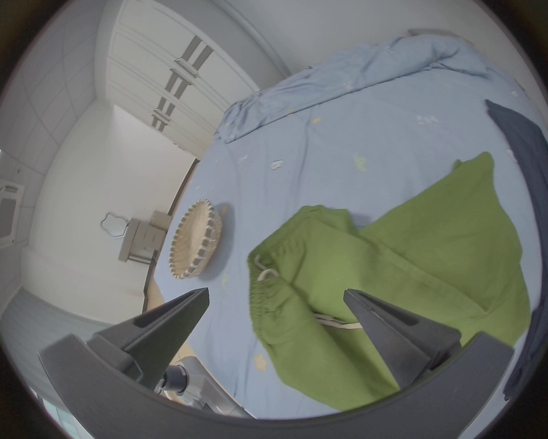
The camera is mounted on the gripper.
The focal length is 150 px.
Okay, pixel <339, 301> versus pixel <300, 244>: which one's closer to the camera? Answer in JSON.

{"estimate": "pixel <339, 301>"}

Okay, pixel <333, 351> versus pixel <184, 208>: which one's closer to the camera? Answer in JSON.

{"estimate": "pixel <333, 351>"}

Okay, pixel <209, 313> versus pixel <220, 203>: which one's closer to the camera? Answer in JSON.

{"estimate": "pixel <209, 313>"}

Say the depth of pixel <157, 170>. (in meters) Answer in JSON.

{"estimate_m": 2.406}

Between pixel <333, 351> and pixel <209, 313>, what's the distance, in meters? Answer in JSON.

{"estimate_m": 0.359}

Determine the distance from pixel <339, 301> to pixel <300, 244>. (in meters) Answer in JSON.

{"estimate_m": 0.119}

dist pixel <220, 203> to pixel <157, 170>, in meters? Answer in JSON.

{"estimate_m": 2.947}

